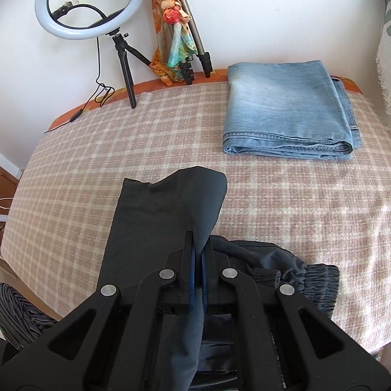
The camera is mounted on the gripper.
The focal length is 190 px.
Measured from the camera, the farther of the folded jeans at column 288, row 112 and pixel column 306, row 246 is the folded jeans at column 288, row 112.
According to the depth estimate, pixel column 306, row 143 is 23.9 centimetres from the camera.
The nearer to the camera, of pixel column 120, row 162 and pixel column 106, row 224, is pixel column 106, row 224.
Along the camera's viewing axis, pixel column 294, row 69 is 29.3 centimetres out.
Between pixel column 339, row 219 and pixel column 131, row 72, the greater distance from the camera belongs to pixel column 131, row 72.
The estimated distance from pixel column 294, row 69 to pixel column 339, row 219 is 32.0 centimetres.
